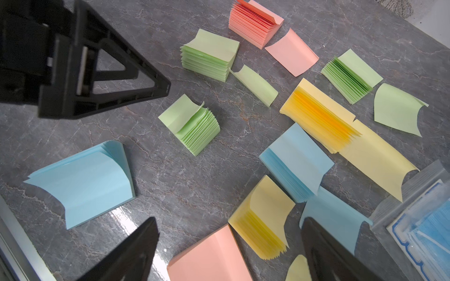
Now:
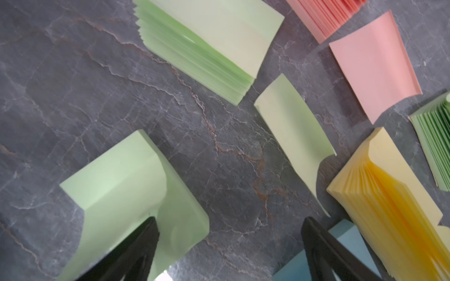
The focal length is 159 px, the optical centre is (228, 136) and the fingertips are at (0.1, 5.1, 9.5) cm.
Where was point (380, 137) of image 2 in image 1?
[300, 81]
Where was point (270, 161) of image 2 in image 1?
[246, 103]
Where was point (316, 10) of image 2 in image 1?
[252, 35]
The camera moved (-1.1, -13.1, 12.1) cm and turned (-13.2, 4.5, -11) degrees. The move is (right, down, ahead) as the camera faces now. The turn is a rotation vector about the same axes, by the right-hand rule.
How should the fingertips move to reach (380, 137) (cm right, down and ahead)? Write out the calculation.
Same point in image 1: (300, 81)
Lens distortion: small, but non-square pixels can throw off triangulation
Depth by eye ≈ 14.4 cm
Right of the camera = (x − centre x) × depth ÷ focal length = (380 − 228) × 14.4 ÷ 159 = 13.8 cm
Down from the camera = (y − centre y) × depth ÷ focal length = (137 − 136) × 14.4 ÷ 159 = 0.1 cm
Offset = (right, down, depth) − fingertips = (13.8, 0.1, 14.4) − (0.1, 5.1, 9.5) = (13.7, -5.0, 4.9) cm
Would closing now pinch that exact spot? no
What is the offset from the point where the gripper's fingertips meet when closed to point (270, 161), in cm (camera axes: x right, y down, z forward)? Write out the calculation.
Same point in image 1: (246, 103)
Lens distortion: small
With the camera's turn undone = (246, 103) rotated by (13.2, -4.5, 11) degrees = (244, 66)
Shift in y = 66 − 161 = -95 px
Pixels from centre = 66 − 136 = -70 px
Depth = (focal length × move down − pixels from centre × move ahead) ÷ shift = (159 × (-13.1) − (-70) × 12.1) ÷ (-95) = (-2082.9 − (-847)) ÷ (-95) = -1235.9 ÷ (-95) = 13.0 cm
Right of the camera = (x − centre x) × depth ÷ focal length = (270 − 228) × 13.0 ÷ 159 = 3.4 cm
Down from the camera = (y − centre y) × depth ÷ focal length = (161 − 136) × 13.0 ÷ 159 = 2.0 cm
Offset = (right, down, depth) − fingertips = (3.4, 2.0, 13.0) − (0.1, 5.1, 9.5) = (3.3, -3.1, 3.5) cm
Would closing now pinch that exact spot? no
